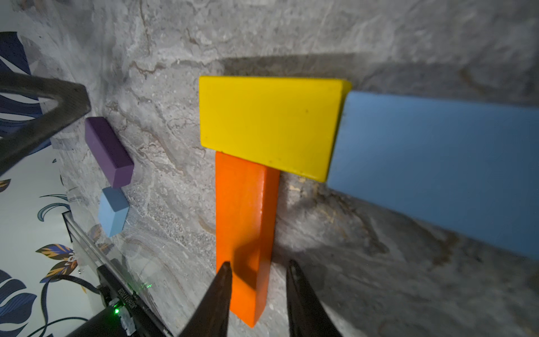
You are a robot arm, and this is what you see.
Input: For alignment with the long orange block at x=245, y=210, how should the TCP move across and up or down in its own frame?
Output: Left: 8 mm, then up: 32 mm
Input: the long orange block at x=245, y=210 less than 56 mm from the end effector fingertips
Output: Yes
